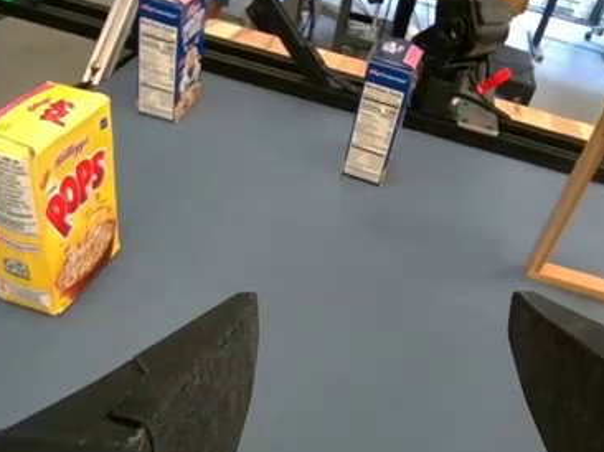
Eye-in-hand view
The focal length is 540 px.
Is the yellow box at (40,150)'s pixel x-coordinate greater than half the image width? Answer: No
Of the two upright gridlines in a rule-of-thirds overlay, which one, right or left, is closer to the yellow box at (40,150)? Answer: Left
